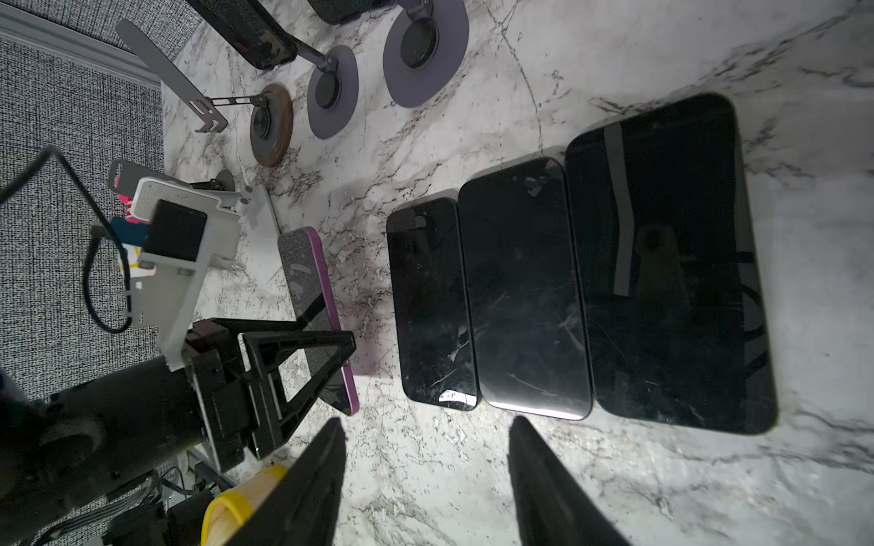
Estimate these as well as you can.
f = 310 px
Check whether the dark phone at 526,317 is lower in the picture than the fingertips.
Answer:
no
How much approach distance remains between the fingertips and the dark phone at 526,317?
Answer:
9.3 centimetres
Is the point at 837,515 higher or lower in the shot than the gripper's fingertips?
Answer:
lower
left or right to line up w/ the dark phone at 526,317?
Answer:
right
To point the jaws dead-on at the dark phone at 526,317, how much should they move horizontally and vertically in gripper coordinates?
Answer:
6.6 centimetres to the right and 2.7 centimetres down
